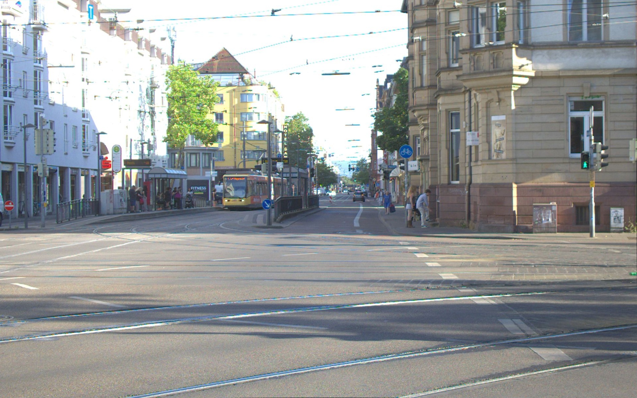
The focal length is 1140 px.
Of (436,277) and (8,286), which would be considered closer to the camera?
(8,286)

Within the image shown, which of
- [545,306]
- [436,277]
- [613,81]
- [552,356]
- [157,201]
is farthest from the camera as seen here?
[157,201]

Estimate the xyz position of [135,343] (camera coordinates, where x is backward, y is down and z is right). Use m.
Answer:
(-11.10, 1.44, -1.77)

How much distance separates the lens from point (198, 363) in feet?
32.3

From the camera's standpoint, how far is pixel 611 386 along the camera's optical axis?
8.58 m

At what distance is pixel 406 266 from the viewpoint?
2162cm

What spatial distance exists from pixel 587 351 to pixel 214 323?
433 centimetres

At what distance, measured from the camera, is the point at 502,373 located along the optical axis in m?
9.26

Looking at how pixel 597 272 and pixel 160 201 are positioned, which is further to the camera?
pixel 160 201

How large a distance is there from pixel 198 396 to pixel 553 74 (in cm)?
3220

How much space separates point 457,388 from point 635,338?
3.50m

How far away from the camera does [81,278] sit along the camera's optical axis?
19.2 m

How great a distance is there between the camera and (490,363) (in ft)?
31.9

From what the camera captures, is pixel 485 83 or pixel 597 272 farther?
pixel 485 83

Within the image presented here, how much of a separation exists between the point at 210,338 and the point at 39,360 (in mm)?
1880

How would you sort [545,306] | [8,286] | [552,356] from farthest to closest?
[8,286]
[545,306]
[552,356]

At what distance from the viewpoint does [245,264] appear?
22520 millimetres

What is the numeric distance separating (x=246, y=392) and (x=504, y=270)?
12.4 meters

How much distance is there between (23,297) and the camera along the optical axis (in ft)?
51.1

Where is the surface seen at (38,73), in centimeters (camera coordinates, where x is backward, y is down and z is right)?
(-7379, -786, -1804)

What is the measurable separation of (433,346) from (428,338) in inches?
28.6

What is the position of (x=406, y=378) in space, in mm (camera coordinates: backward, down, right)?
(-8938, 1431, 709)

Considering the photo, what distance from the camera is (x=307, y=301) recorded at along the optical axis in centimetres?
1513
